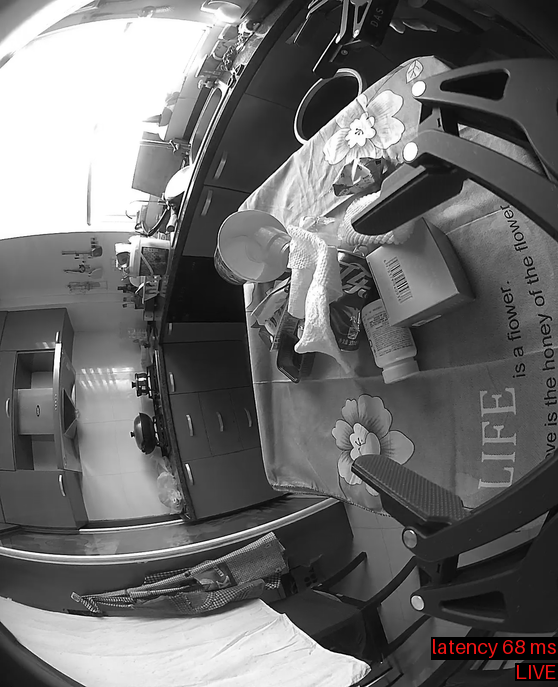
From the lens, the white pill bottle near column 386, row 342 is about 24.5 cm away.
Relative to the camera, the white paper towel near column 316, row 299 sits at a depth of 27.3 cm.
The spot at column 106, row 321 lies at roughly 202.8 cm from the camera.
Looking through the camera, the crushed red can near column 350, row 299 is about 26.9 cm away.
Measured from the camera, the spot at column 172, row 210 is 105.7 cm away.
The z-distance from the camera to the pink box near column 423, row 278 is 19.5 cm.
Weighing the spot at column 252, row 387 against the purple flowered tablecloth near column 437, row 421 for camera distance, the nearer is the purple flowered tablecloth near column 437, row 421.
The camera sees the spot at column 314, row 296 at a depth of 27.7 cm.
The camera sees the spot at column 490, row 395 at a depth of 18.5 cm.
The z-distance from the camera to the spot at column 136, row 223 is 139.9 cm.
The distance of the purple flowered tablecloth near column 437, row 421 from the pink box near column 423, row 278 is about 14.8 cm.
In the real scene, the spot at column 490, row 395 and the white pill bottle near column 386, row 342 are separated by 11.9 cm, point to point.
